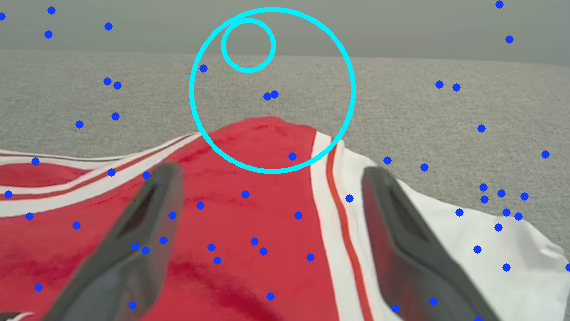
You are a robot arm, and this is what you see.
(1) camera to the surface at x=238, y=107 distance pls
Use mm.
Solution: 309
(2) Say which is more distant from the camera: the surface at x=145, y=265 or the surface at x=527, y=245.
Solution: surface at x=527, y=245
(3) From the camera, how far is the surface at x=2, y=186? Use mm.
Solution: 207
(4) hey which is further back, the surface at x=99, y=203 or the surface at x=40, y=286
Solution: surface at x=99, y=203
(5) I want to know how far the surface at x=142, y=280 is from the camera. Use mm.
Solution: 81
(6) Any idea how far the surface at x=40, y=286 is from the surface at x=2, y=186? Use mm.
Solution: 74
